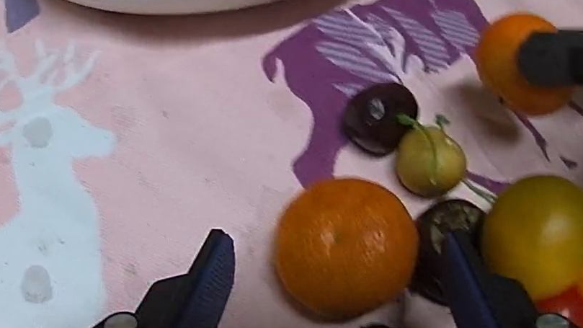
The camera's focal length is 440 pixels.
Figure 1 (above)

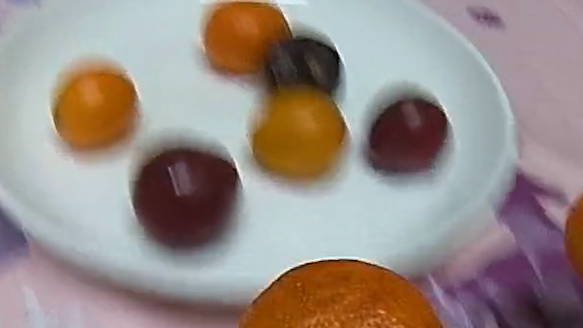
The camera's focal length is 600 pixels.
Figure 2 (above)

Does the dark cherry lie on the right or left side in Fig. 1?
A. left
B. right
B. right
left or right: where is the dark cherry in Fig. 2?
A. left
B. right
A. left
